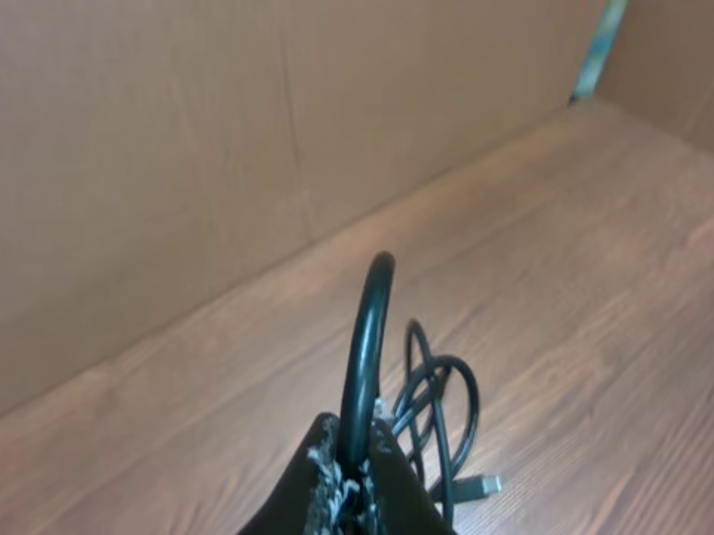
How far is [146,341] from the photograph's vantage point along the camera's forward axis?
71.2 centimetres

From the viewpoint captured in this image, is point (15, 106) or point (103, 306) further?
point (103, 306)

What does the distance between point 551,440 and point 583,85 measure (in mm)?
821

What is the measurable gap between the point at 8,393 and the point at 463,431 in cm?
59.4

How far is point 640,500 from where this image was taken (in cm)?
55.0

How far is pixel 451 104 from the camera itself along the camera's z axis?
0.820 metres

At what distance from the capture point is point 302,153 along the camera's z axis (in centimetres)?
68.9

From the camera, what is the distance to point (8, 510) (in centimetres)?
56.9

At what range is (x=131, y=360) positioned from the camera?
2.274ft

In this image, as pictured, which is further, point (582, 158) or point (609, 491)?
point (582, 158)

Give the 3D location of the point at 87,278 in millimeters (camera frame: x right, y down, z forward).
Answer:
(-335, 14, 598)

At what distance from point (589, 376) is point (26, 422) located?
75.7 cm

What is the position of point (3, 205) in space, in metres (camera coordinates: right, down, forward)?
(-0.360, -0.063, 0.489)

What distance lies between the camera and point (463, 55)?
0.763m

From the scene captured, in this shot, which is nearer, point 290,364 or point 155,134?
point 155,134

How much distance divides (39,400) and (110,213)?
0.301 meters

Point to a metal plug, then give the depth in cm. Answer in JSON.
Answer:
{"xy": [485, 486], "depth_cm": 55.9}

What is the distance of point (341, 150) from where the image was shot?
2.395 ft
